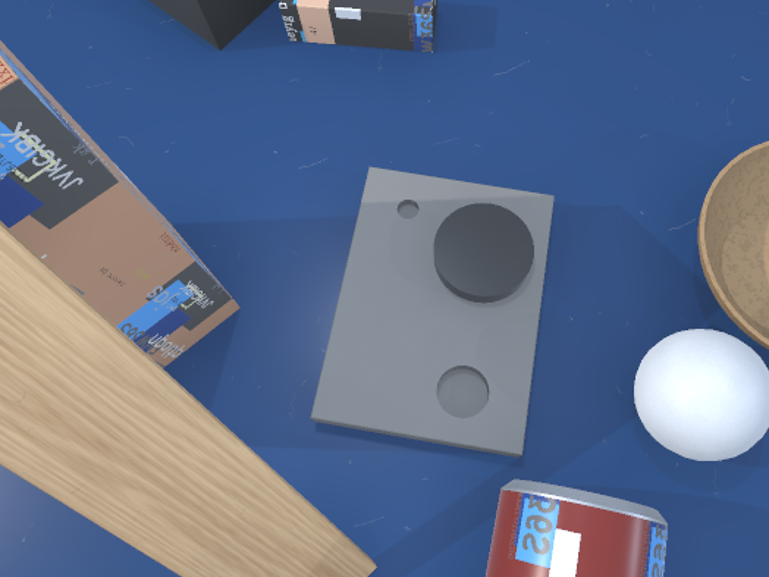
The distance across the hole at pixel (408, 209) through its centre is 1cm.
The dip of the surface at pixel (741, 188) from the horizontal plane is 51°.
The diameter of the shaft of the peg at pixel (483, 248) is 5cm.
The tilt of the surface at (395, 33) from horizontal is 90°.
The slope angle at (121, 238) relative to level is 90°.
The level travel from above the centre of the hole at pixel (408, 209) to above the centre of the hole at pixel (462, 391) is 10cm.
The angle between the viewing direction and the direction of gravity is 19°.
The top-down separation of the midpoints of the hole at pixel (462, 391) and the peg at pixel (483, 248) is 7cm.
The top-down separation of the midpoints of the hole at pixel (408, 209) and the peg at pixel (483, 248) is 4cm.
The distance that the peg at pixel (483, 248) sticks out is 1cm.
